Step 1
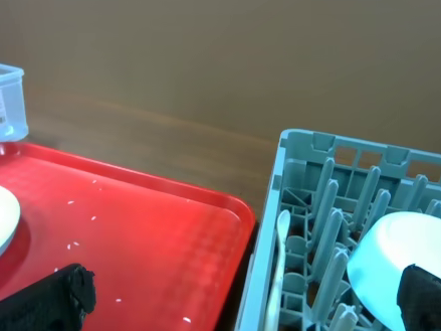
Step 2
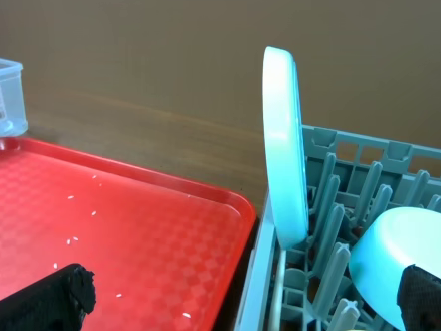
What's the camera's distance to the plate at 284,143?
181 mm.
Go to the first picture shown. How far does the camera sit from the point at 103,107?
711 mm.
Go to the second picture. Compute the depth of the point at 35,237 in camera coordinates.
346 mm.
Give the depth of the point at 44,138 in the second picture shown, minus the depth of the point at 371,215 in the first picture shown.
210 mm.
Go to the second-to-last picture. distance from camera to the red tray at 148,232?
373 mm.
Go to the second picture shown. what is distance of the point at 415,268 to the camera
85 mm.
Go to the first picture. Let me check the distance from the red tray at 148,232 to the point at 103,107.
427 mm.
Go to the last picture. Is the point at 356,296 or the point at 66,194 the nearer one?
The point at 356,296.
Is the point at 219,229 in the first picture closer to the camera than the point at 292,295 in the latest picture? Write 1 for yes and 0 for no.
0
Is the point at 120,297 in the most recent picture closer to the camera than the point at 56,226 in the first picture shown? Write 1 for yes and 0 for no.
1
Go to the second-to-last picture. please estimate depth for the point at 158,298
297 mm.
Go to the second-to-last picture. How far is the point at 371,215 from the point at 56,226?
339 mm.
